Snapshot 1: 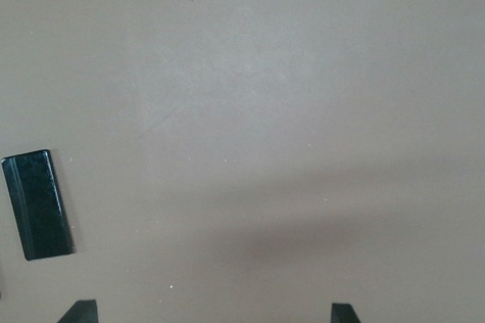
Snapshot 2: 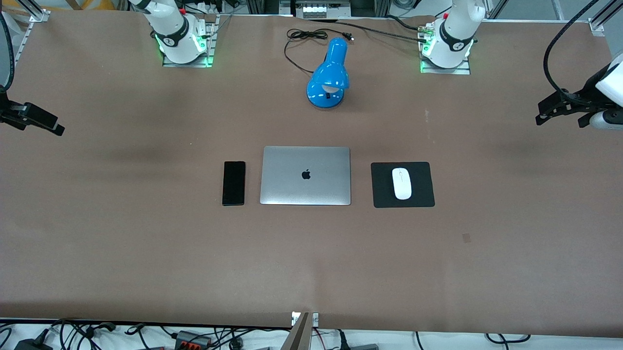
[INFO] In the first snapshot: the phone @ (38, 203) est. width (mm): 78
